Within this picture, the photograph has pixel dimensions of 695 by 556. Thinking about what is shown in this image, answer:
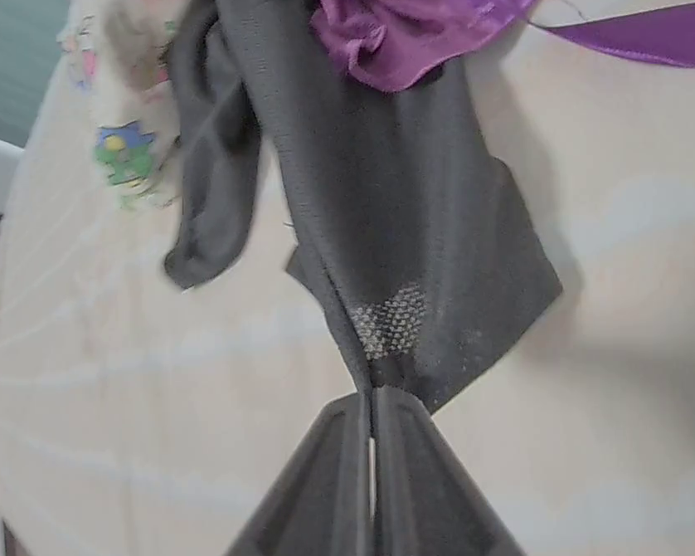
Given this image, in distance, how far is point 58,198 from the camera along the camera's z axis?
0.619 m

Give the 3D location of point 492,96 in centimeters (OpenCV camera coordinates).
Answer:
(5.3, -6.4, 14.1)

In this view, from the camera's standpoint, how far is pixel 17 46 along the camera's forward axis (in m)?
1.586

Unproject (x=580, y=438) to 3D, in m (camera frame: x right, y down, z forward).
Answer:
(0.062, 0.046, 0.109)

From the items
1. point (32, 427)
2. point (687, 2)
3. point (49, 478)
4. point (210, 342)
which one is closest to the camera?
point (687, 2)

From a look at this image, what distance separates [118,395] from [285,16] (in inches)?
11.50

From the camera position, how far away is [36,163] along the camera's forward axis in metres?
0.981

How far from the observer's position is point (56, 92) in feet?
3.567

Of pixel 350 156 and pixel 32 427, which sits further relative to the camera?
pixel 32 427

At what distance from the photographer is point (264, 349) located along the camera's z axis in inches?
7.97

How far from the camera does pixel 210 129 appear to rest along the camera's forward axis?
0.217 metres

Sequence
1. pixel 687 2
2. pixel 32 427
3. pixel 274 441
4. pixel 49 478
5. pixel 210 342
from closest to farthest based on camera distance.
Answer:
1. pixel 687 2
2. pixel 274 441
3. pixel 210 342
4. pixel 49 478
5. pixel 32 427

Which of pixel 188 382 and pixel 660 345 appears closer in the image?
pixel 660 345

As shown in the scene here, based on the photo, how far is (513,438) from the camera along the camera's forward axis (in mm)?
122

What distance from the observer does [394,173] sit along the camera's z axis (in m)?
0.130

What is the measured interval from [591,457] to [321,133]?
12.2 centimetres

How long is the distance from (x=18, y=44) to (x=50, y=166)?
1523 millimetres

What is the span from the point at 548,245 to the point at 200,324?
0.629 ft

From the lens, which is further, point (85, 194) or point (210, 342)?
point (85, 194)

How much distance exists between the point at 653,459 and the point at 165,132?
0.293m

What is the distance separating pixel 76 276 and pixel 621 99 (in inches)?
20.12

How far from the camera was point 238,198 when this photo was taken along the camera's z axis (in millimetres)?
225

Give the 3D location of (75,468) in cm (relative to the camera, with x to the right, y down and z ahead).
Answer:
(-24.5, 18.4, 35.5)
